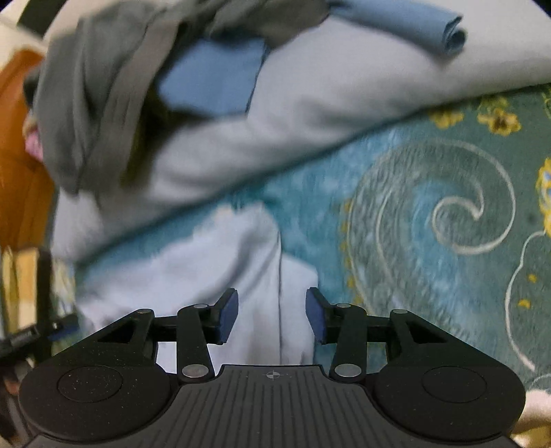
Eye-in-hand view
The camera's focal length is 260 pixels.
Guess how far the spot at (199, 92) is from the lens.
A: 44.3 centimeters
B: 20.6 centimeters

B: 20.6 centimeters

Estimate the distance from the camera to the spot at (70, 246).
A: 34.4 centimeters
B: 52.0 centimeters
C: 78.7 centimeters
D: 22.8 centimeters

A: 34.4 centimeters

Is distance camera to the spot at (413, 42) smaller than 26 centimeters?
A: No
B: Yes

B: Yes

